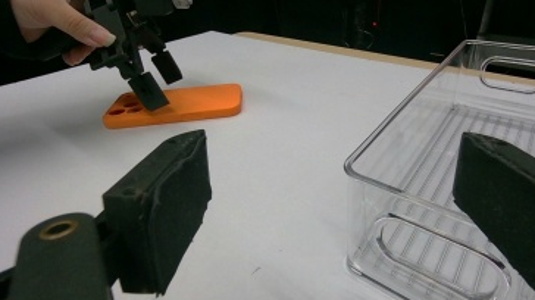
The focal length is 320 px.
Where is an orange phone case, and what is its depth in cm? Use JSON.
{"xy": [199, 102], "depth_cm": 37.3}
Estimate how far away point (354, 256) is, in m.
0.186
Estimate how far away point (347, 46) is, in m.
1.918
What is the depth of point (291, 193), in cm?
24.7
